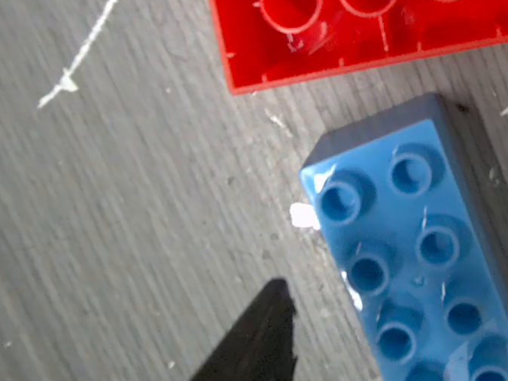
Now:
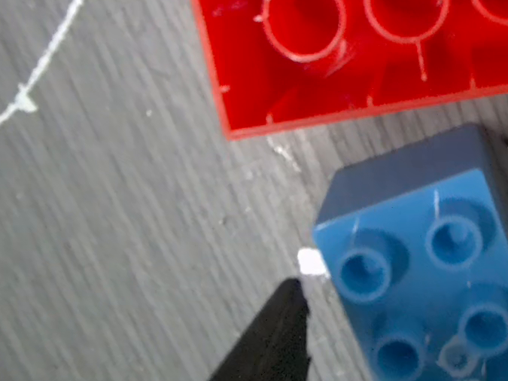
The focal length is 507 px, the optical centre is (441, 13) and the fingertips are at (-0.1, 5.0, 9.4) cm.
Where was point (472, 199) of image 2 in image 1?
[425, 144]
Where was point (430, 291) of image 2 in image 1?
[392, 218]
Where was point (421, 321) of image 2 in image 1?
[386, 244]
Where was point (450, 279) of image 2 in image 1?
[407, 205]
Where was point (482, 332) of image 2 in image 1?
[435, 251]
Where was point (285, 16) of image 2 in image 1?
out of view
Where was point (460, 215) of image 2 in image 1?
[414, 153]
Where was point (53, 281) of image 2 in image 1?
[86, 237]
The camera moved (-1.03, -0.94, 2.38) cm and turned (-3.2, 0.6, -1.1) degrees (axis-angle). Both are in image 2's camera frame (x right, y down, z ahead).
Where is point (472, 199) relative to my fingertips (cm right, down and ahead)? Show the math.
In image 1: (425, 144)
Lens distortion: small
With the camera's turn undone = (425, 144) rotated by (3.2, -0.6, 1.1) degrees = (418, 114)
Parallax in y = 114 - 199 = -85 px
Pixels from centre = 114 - 13 = 101 px
Depth = (focal length × move down - pixels from centre × move ahead) / parallax = (507 × (-0.94) - 101 × 2.38) / (-85) = (-476.58 - 240.38) / (-85) = -716.96 / (-85) = 8.4 cm
Right of the camera ≈ 0.5 cm
Down from the camera ≈ 2.9 cm
Offset = (right, down, depth) - fingertips = (0.5, 2.9, 8.4) - (-0.1, 5.0, 9.4) = (0.6, -2.1, -1.0) cm
Between the fingers? no
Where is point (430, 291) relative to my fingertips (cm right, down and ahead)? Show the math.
In image 1: (392, 218)
Lens distortion: small
With the camera's turn undone = (392, 218) rotated by (3.2, -0.6, 1.1) degrees = (384, 185)
Parallax in y = 185 - 291 = -106 px
Pixels from centre = 185 - 13 = 172 px
Depth = (focal length × move down - pixels from centre × move ahead) / parallax = (507 × (-0.94) - 172 × 2.38) / (-106) = (-476.58 - 409.36) / (-106) = -885.94 / (-106) = 8.4 cm
Right of the camera ≈ -0.2 cm
Down from the camera ≈ 4.3 cm
Offset = (right, down, depth) - fingertips = (-0.2, 4.3, 8.4) - (-0.1, 5.0, 9.4) = (-0.1, -0.7, -1.0) cm
Between the fingers? maybe
